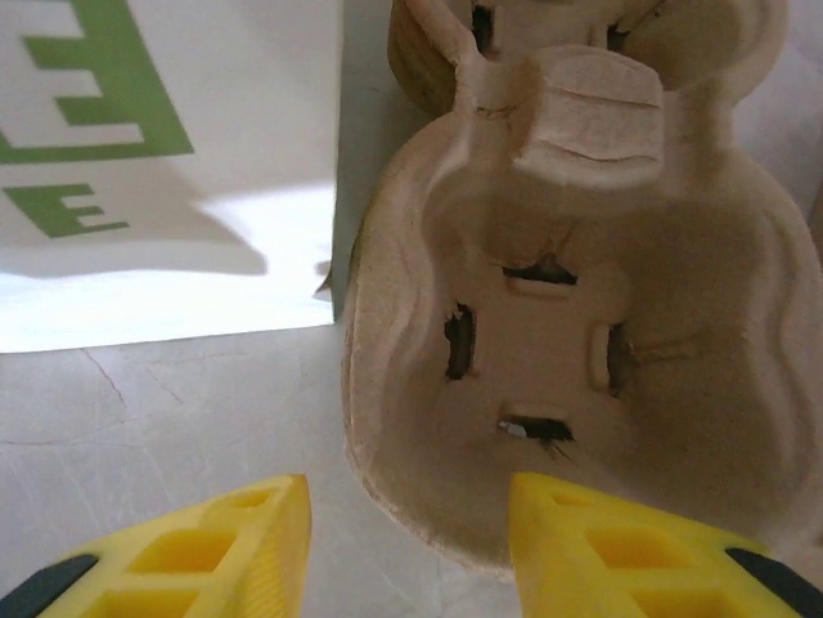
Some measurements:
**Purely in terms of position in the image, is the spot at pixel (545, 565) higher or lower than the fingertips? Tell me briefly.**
The spot at pixel (545, 565) is lower in the image.

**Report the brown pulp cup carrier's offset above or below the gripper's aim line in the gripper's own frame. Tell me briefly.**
Around 8 mm up, I think.

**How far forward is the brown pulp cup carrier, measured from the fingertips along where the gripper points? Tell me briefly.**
66 mm along the approach axis.

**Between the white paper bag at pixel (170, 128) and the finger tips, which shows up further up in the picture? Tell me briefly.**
In the picture, the white paper bag at pixel (170, 128) appears further up.

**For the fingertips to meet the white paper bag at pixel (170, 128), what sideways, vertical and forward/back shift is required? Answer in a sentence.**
The move is 27 mm left, 66 mm up and 8 mm back.

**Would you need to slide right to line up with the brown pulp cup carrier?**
Yes

